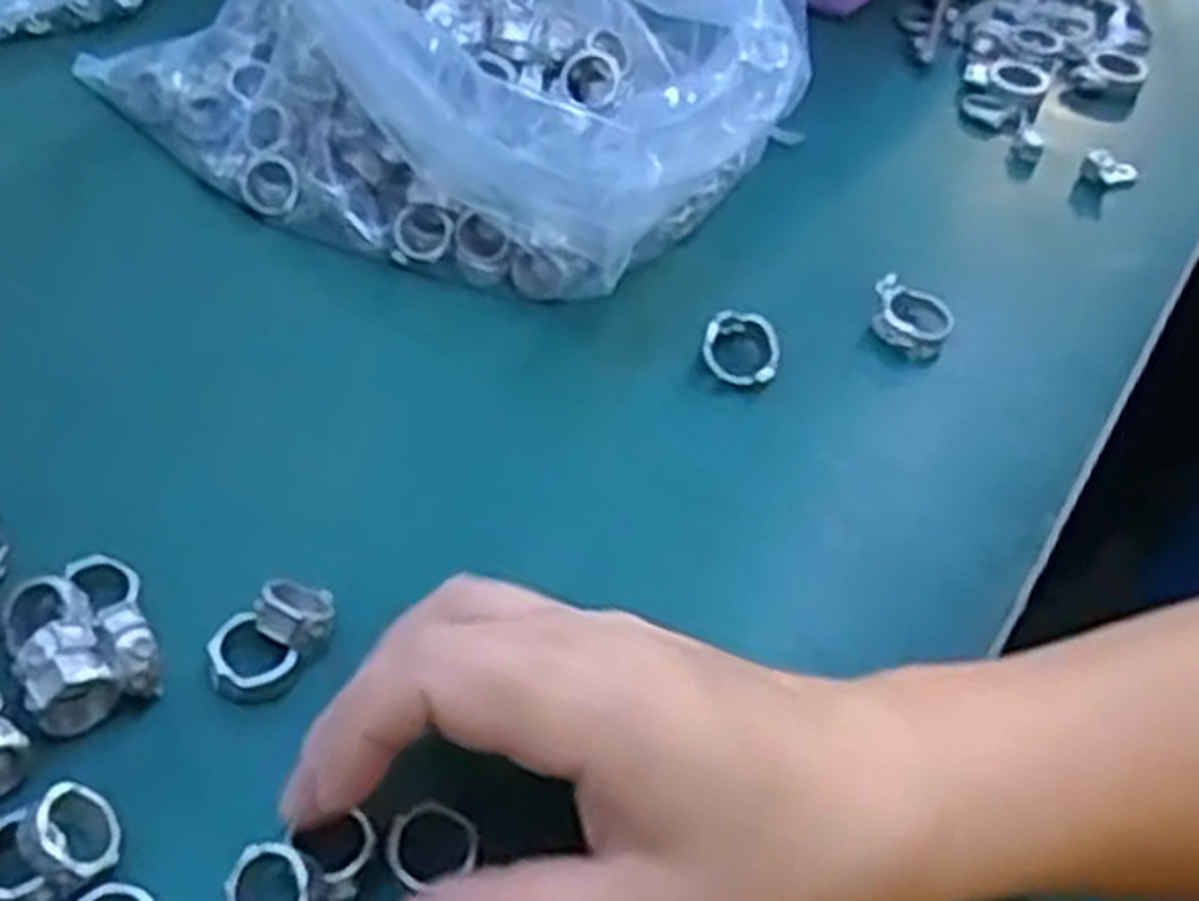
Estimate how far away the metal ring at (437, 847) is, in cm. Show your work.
Edges: (386, 865), (476, 830)
Physical span ≈ 2.2 cm
Span in the image = √((476 - 386)² + (865 - 830)²) = 97 px
Focal length ≈ 1340 px
Depth = focal length × physical span / span in the image = 1340 × 2.2 / 97 = 30.4 cm
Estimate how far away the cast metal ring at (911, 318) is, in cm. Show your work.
Edges: (874, 289), (952, 330)
Physical span ≈ 3.0 cm
Span in the image = √((952 - 874)² + (330 - 289)²) = 88 px
Depth = focal length × physical span / span in the image = 1340 × 3.0 / 88 = 45.7 cm
